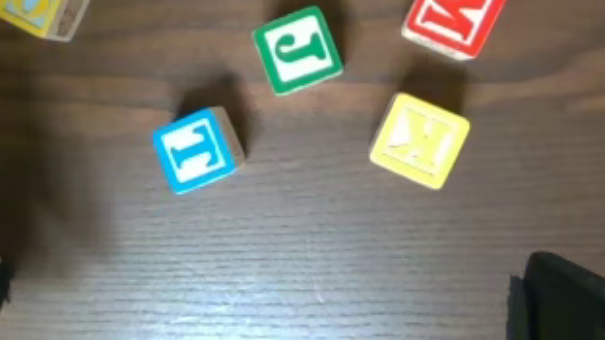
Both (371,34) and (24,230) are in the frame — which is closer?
(371,34)

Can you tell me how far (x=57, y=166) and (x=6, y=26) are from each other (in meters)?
0.079

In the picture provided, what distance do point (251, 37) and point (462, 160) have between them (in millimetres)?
108

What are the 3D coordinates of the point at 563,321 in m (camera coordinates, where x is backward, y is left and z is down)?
(-0.093, -0.033, 0.019)

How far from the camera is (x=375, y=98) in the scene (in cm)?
29.4

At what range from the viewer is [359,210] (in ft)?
0.986

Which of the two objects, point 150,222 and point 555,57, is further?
point 150,222

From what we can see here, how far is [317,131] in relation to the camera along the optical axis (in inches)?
11.72

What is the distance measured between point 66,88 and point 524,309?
26.0 cm

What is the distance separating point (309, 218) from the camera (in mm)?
303

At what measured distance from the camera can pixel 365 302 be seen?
1.002 ft

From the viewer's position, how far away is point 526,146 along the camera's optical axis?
0.291 metres

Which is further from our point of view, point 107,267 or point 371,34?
point 107,267

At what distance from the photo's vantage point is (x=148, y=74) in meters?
0.301

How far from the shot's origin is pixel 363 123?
295 mm

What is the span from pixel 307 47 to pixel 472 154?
0.287ft

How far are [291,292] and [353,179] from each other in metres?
0.061

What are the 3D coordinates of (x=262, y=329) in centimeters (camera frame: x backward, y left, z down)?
(-31.1, 2.0, 7.5)

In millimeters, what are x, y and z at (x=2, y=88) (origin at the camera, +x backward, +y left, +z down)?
(-307, 157, -42)

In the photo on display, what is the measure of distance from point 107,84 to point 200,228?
0.085 m

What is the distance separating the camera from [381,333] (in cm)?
30.7
